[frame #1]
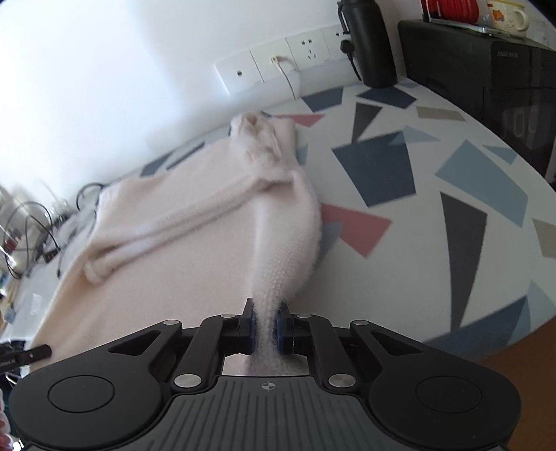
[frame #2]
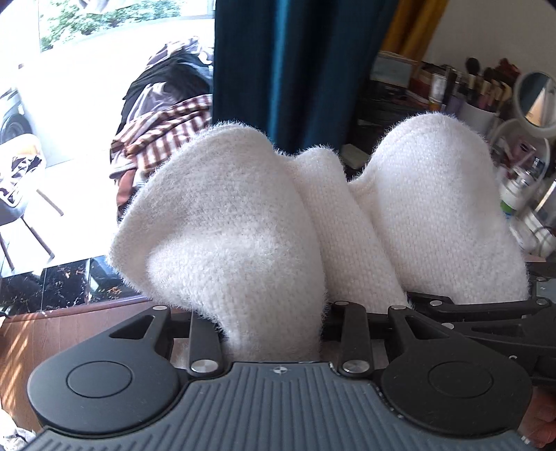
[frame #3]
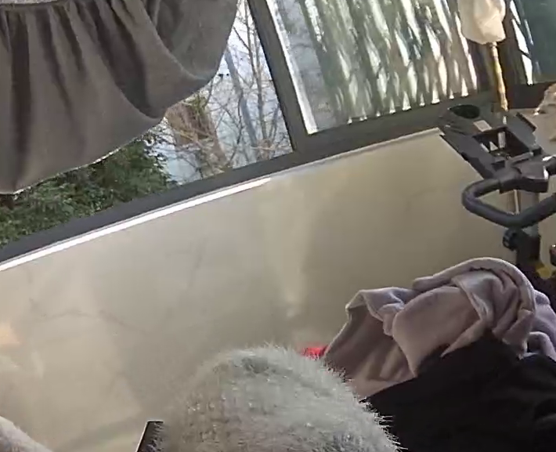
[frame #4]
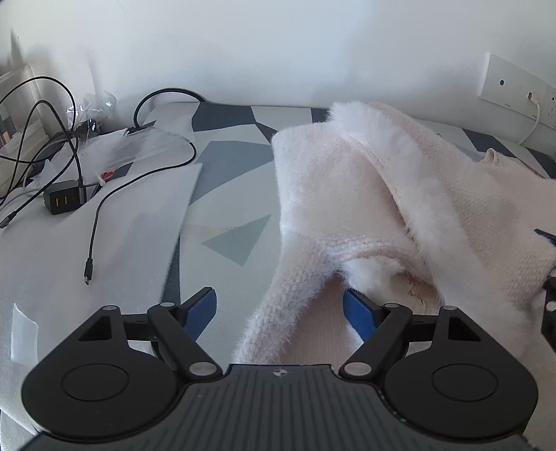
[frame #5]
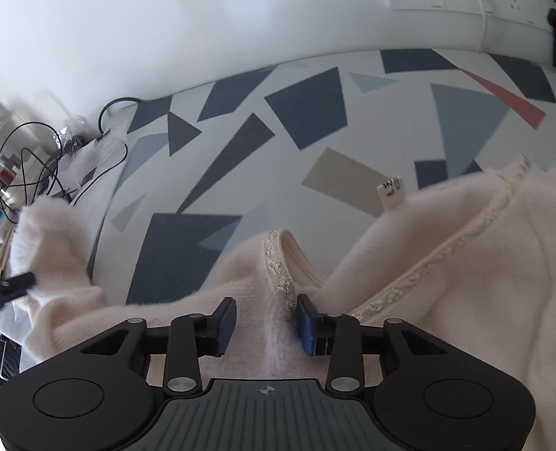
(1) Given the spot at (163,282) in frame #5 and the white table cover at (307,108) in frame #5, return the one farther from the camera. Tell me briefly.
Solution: The white table cover at (307,108) in frame #5, by depth.
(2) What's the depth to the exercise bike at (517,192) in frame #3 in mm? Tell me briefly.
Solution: The exercise bike at (517,192) in frame #3 sits about 1205 mm away.
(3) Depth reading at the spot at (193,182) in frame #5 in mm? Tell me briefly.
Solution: The spot at (193,182) in frame #5 sits about 291 mm away.
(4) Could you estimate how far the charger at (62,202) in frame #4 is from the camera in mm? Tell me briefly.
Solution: Its depth is about 256 mm.
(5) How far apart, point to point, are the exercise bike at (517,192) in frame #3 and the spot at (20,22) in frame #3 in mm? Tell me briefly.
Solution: Roughly 1082 mm.
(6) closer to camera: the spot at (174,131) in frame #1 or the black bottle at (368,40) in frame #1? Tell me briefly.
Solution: The black bottle at (368,40) in frame #1, I think.
